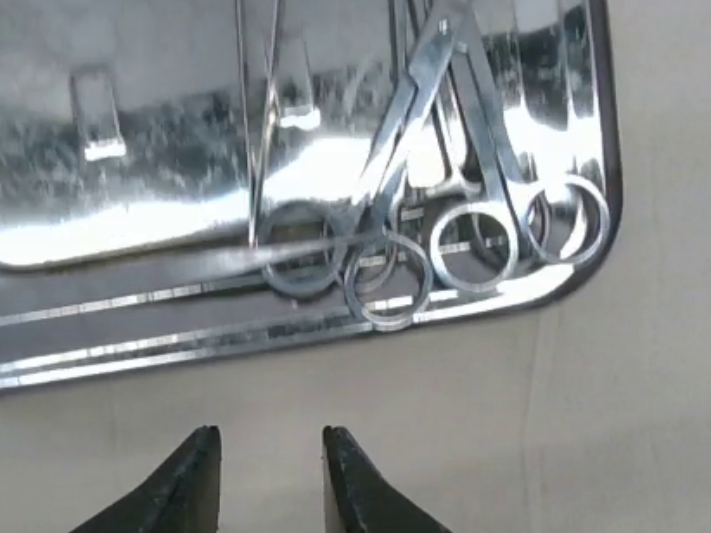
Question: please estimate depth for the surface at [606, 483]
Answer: about 22.3 centimeters

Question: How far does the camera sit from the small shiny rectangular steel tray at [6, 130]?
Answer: about 20.4 centimeters

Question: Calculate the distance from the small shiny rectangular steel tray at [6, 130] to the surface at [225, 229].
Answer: about 7.4 centimeters

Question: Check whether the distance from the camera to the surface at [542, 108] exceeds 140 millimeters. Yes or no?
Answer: yes

